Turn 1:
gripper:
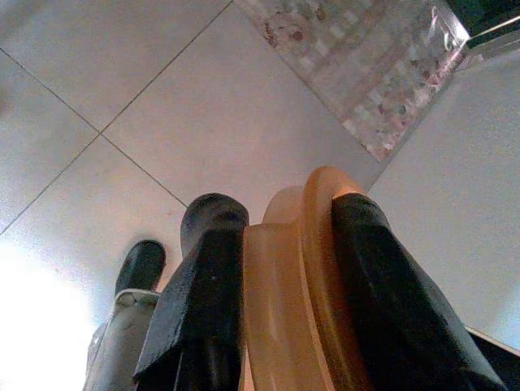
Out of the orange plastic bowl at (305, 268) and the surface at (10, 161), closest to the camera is the orange plastic bowl at (305, 268).
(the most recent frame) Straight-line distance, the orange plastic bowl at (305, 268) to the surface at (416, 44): 85 cm.
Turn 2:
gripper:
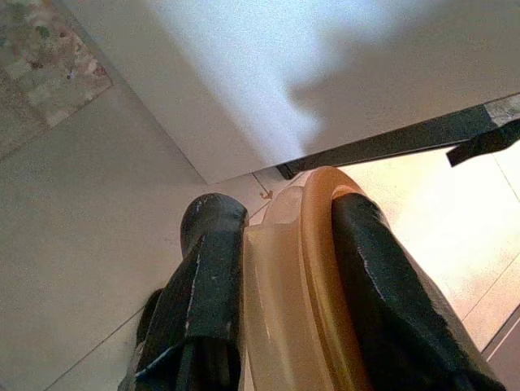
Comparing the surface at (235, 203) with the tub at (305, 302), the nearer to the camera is the tub at (305, 302).
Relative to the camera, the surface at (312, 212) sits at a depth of 8 cm.
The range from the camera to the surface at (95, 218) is 61 cm.
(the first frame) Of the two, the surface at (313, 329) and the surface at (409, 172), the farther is the surface at (409, 172).
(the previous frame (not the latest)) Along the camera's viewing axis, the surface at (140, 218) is 61 cm out.
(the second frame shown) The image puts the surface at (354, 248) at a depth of 7 cm.
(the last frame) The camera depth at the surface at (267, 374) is 7 cm.
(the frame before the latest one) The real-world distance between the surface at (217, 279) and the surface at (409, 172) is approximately 68 cm.
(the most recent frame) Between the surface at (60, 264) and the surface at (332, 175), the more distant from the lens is the surface at (60, 264).
